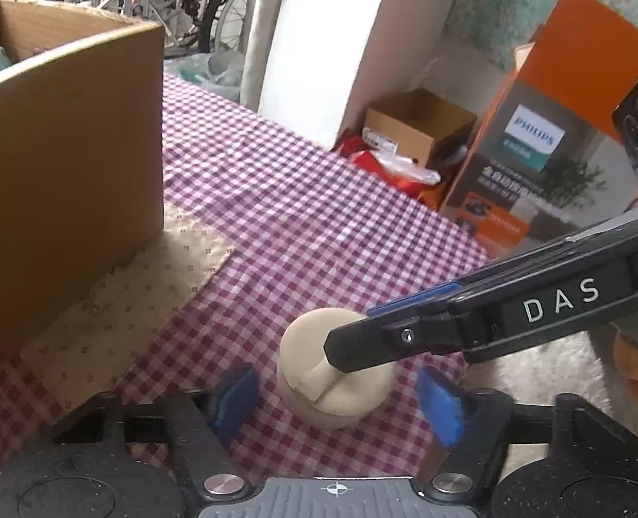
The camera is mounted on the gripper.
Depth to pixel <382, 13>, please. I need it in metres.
0.732 m, roughly.
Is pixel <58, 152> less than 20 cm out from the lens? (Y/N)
Y
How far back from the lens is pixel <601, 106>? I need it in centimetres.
Close to 47.4 cm.
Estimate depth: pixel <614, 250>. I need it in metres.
It's about 0.078 m away.
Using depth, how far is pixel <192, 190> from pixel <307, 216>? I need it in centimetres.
They're about 7.7 cm apart.
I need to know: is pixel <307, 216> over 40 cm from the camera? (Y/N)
N
